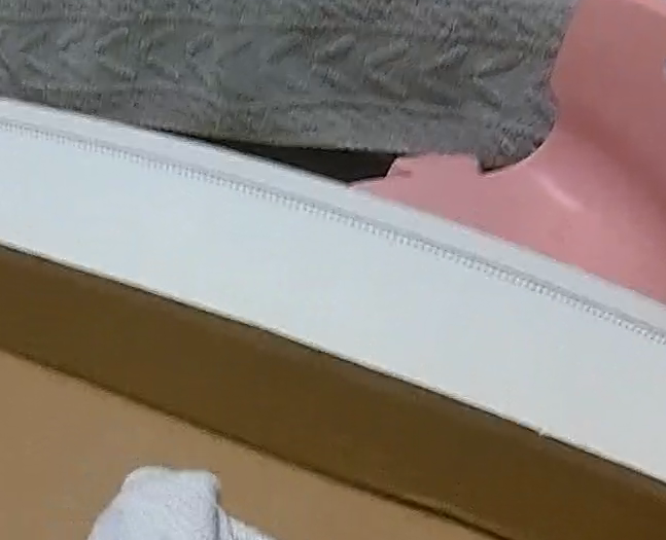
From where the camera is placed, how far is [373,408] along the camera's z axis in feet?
0.636

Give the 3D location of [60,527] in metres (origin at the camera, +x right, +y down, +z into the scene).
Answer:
(-0.072, 0.068, 0.188)

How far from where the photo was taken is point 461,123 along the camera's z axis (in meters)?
0.927

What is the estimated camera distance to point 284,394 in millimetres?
200

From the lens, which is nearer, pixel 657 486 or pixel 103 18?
pixel 657 486

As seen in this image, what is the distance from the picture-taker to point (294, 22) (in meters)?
0.904

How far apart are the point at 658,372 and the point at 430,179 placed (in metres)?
0.494

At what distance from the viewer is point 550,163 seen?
0.754 m

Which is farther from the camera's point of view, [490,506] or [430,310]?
[430,310]

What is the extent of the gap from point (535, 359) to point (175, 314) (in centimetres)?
13.5

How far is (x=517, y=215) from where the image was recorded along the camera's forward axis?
72.2 centimetres

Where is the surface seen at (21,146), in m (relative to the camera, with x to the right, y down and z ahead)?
(-0.136, -0.059, 0.321)

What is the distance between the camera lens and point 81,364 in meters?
0.220

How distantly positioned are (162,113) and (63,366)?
864mm

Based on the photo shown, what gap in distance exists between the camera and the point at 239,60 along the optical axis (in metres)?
0.955

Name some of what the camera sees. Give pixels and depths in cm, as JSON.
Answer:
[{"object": "box floor", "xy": [311, 502], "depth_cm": 20.6}]

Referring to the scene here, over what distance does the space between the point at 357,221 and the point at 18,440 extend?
0.157 m
